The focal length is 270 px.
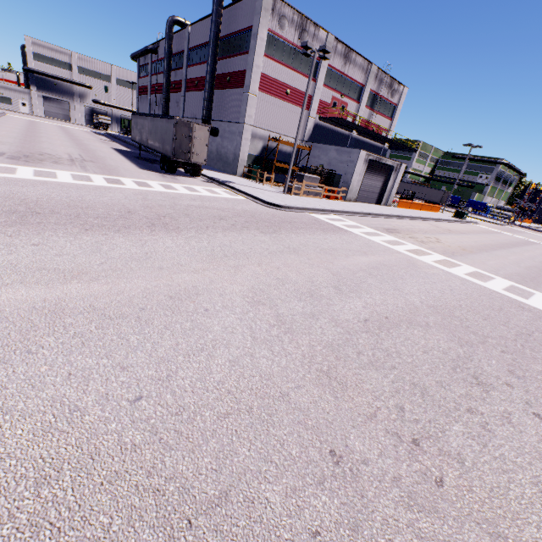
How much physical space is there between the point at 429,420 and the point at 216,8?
114 ft

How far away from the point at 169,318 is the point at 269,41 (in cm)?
2919

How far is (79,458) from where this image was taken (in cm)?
253

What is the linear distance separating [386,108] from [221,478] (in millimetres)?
45245

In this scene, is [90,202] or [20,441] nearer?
[20,441]

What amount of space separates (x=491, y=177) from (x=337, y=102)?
70.9 metres

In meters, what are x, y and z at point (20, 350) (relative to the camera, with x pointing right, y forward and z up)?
(-3.22, 3.49, -1.02)

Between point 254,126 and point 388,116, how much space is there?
2262 centimetres

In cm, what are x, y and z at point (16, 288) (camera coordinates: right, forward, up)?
(-433, 461, -30)

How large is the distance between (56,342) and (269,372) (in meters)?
3.00

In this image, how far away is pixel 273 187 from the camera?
2673cm

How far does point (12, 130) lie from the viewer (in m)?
25.8

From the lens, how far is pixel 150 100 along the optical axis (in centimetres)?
4706

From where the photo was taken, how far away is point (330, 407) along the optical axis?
12.1ft

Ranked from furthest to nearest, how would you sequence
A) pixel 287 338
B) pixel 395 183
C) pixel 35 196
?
1. pixel 395 183
2. pixel 35 196
3. pixel 287 338

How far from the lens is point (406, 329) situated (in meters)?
6.15

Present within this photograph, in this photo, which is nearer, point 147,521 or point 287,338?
point 147,521

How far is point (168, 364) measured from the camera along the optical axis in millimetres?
3783

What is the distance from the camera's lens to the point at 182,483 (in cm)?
252

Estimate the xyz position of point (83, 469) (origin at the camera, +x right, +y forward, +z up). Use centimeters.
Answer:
(-170, 246, -180)

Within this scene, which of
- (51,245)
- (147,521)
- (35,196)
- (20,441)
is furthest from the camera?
(35,196)

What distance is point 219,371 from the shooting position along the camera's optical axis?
3.86 metres
